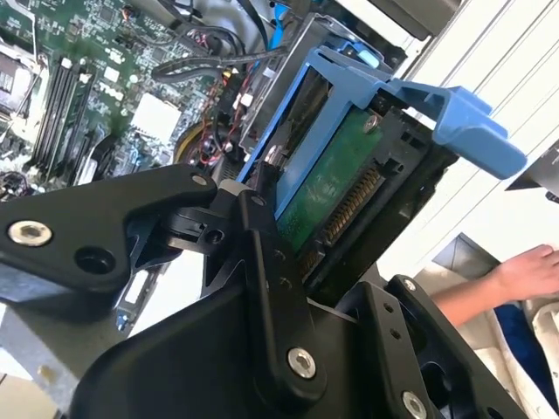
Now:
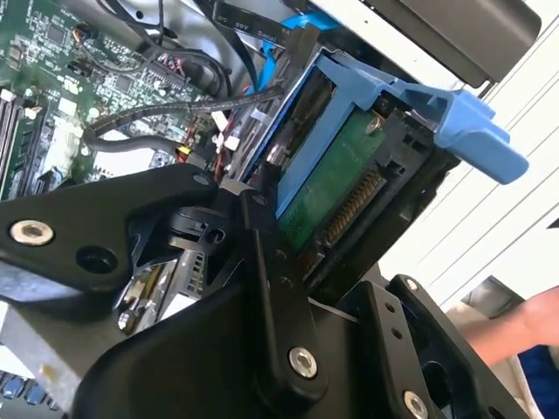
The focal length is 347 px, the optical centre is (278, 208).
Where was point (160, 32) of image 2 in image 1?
[189, 12]
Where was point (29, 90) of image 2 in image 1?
[82, 59]
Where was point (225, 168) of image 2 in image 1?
[241, 121]
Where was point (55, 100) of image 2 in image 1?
[102, 69]
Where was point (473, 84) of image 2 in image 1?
[420, 38]
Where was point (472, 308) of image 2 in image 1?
[454, 273]
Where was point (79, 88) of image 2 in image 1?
[122, 59]
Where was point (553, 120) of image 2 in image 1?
[507, 88]
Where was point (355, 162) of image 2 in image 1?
on the gripper
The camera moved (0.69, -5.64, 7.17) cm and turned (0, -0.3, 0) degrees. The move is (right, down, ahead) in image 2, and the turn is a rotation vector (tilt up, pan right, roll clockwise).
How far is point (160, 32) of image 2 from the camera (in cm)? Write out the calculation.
Same point in image 1: (189, 12)
Lens distortion: small
Without the rotation = (189, 12) rotated by (0, 0.3, 0) degrees = (191, 12)
Disparity in x = 191 − 160 = 31 px
Pixels from centre = 191 − 278 = -87 px
Depth = (focal length × move right − pixels from centre × move ahead) / disparity = (347 × 0.69 − (-87) × 7.17) / 31 = (239.43 − (-623.79)) / 31 = 863.22 / 31 = 27.8 cm
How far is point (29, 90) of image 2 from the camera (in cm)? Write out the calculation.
Same point in image 1: (82, 59)
Lens distortion: small
Without the rotation = (82, 59) rotated by (0, 0.3, 0) degrees = (84, 59)
Disparity in x = 84 − 29 = 55 px
Pixels from centre = 84 − 278 = -194 px
Depth = (focal length × move right − pixels from centre × move ahead) / disparity = (347 × 0.69 − (-194) × 7.17) / 55 = (239.43 − (-1390.98)) / 55 = 1630.41 / 55 = 29.6 cm
